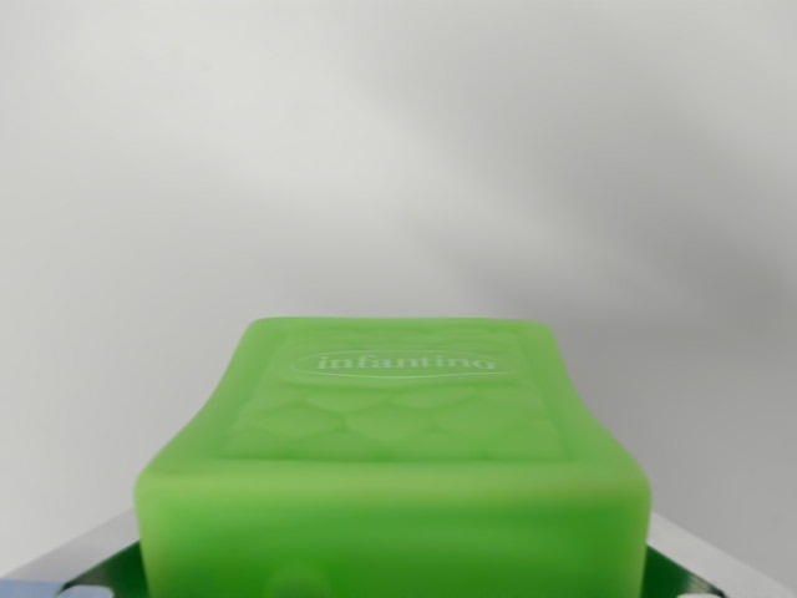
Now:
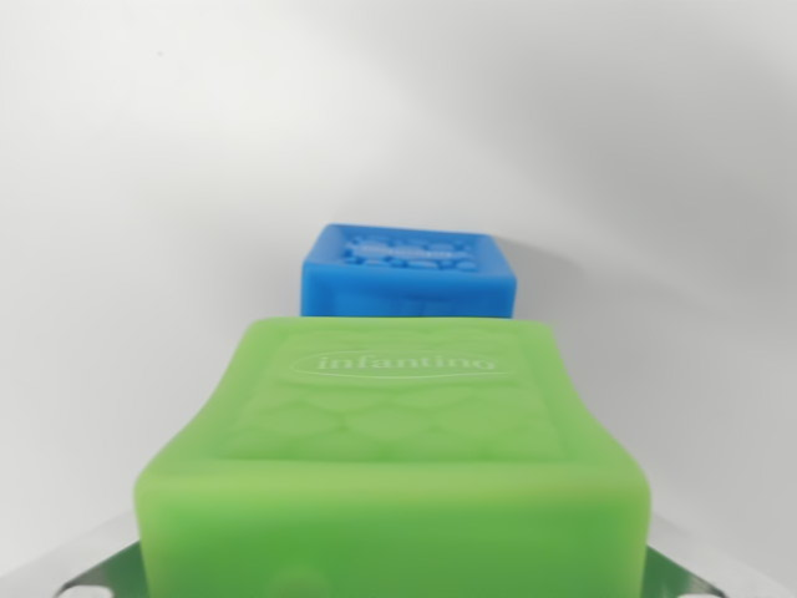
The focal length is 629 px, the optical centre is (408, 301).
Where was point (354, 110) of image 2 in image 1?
out of view
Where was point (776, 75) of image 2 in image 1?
out of view
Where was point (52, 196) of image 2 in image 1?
out of view
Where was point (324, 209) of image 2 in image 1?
out of view
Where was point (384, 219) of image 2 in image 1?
out of view
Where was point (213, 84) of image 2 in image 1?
out of view
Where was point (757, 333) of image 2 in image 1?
out of view
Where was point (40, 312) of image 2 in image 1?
out of view
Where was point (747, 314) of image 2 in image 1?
out of view
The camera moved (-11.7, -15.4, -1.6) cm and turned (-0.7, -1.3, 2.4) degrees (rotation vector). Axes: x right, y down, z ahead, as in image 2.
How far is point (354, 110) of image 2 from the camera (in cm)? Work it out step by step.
In image 1: out of view, so can't triangulate
Depth ≈ 19.2 cm
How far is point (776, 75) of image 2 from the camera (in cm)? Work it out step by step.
In image 1: out of view, so can't triangulate
Depth ≈ 18.7 cm
